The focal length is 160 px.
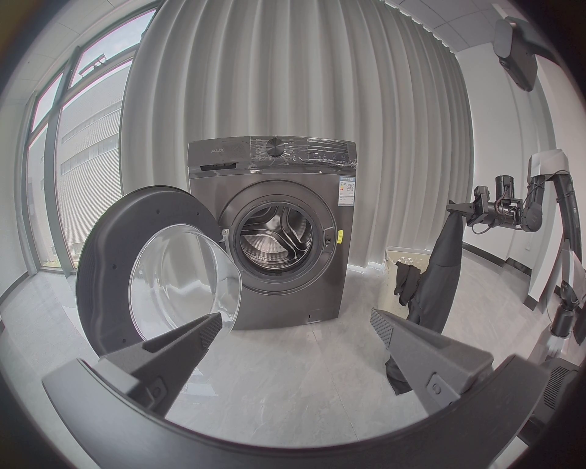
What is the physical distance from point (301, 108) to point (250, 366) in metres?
1.377

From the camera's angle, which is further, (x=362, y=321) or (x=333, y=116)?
(x=333, y=116)

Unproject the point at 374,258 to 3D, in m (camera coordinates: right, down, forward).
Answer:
(0.711, 0.212, 1.290)

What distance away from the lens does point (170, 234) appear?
27.6 cm

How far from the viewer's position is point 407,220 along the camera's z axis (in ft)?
4.176

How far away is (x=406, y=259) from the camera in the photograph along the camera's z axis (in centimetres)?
80.7

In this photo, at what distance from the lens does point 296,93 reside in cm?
77.0

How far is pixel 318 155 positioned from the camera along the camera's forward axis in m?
0.492

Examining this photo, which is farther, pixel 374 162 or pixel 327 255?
pixel 374 162

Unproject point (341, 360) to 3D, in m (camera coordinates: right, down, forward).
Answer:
(0.210, 0.540, 0.551)

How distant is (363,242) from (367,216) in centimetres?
21.5

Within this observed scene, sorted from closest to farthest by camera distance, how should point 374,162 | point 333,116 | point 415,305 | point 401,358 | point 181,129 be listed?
point 401,358 → point 415,305 → point 181,129 → point 333,116 → point 374,162

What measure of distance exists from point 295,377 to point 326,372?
12.3 centimetres

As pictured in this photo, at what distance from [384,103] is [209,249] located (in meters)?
1.420

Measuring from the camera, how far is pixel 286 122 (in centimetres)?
81.7

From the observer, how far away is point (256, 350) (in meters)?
0.603

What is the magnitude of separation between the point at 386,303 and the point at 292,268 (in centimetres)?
52.8

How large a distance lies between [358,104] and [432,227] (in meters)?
1.427

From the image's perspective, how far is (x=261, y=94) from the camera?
29.70 inches

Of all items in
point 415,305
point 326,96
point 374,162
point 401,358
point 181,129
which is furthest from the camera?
point 374,162

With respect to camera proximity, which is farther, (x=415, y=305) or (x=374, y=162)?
(x=374, y=162)

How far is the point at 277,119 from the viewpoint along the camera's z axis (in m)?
0.841

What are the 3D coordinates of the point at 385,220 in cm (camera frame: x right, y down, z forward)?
(74.6, -11.5, 116.4)
